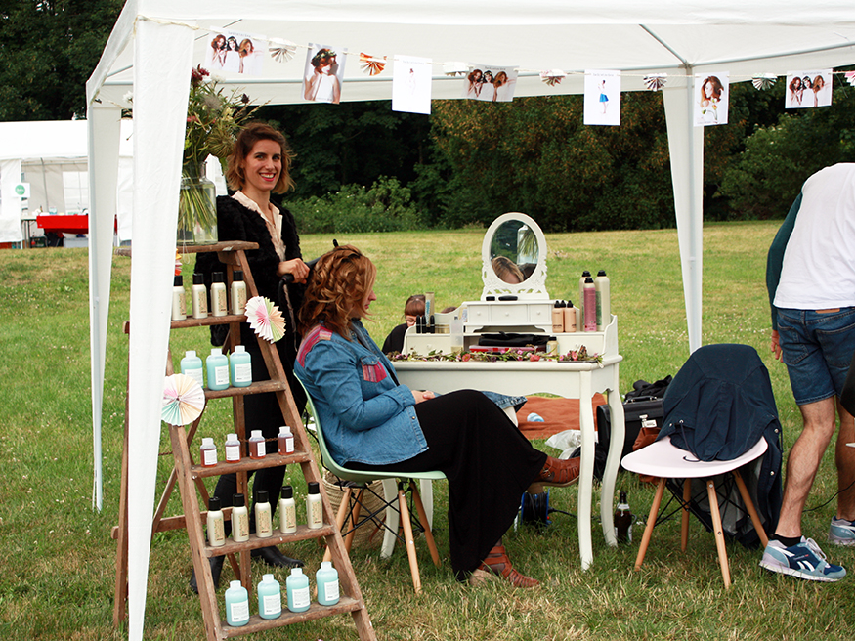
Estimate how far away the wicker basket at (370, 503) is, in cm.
376.2
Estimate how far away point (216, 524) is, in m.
2.490
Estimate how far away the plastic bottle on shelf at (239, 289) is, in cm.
280.9
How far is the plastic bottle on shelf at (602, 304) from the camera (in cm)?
367.6
